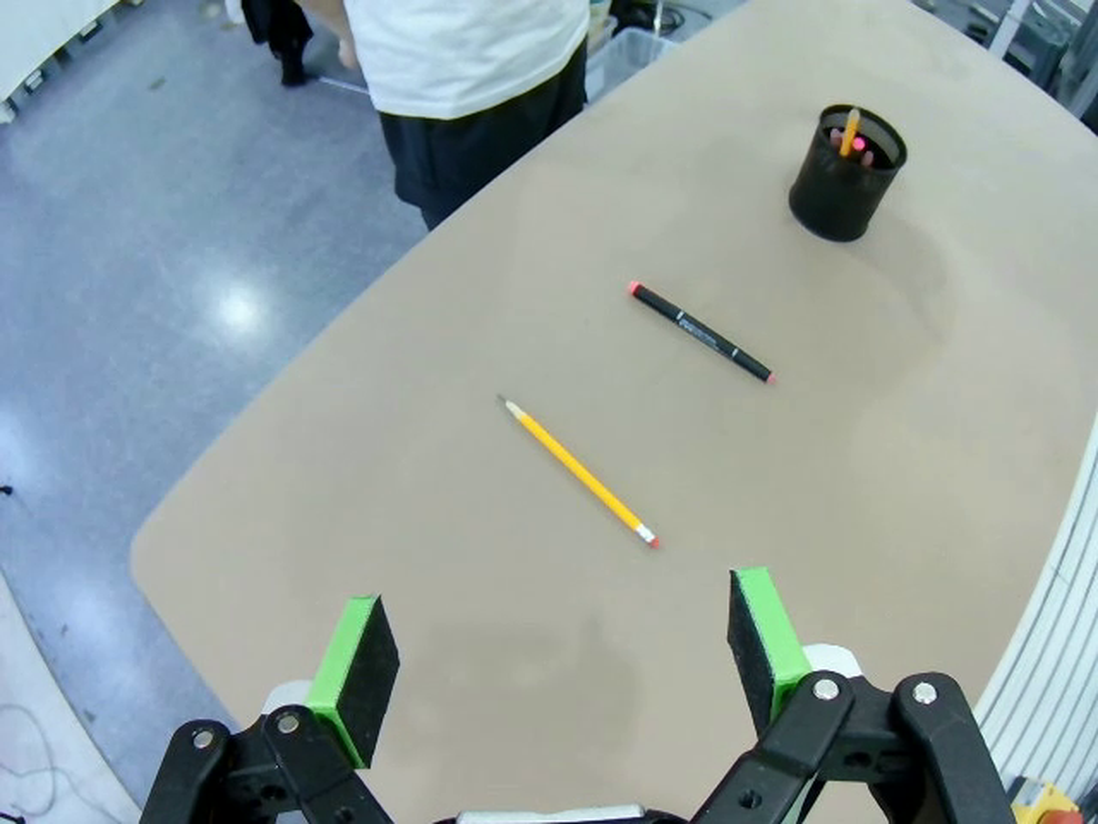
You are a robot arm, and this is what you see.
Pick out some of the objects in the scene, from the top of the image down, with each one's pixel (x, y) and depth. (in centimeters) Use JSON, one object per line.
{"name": "clear plastic bin", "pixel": [632, 50], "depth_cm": 174.2}
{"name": "black pen holder", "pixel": [834, 196], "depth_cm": 46.9}
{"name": "black marker pen", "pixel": [714, 340], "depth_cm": 47.3}
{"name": "yellow pencil", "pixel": [534, 428], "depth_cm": 45.5}

